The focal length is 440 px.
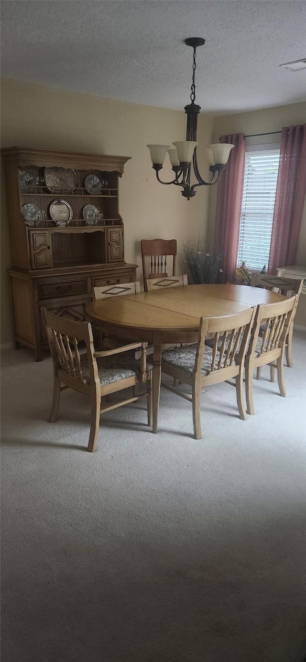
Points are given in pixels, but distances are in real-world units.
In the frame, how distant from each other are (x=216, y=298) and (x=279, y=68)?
75.8 inches

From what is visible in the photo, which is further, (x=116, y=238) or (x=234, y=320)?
(x=116, y=238)

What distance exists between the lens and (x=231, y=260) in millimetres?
5785

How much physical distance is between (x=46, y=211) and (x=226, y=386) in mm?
2449

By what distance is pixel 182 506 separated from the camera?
2.21 m

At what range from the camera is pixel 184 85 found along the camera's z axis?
13.3ft

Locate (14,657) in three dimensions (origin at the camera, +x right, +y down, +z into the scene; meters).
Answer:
(-0.47, 1.11, 1.48)

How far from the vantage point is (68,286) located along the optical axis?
418 centimetres

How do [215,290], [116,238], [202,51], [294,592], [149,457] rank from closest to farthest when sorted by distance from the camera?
[294,592] < [149,457] < [202,51] < [215,290] < [116,238]

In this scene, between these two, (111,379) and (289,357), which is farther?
(289,357)

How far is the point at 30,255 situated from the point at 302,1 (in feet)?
9.03

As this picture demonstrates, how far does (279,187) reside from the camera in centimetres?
503

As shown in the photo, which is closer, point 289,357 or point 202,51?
point 202,51

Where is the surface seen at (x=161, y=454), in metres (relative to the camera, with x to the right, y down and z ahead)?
(0.05, 0.75, 2.65)

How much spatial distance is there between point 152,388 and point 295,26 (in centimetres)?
243

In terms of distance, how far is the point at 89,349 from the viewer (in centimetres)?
248

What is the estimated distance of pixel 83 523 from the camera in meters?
2.09

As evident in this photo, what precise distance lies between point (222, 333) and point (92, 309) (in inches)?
37.6

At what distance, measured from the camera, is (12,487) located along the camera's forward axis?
2342 millimetres

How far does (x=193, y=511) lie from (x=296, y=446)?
0.95m

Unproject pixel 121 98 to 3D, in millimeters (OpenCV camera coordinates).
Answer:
(-339, -2487, 4641)

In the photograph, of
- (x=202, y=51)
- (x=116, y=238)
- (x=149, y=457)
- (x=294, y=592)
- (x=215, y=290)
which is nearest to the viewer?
(x=294, y=592)

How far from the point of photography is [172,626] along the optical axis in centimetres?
158
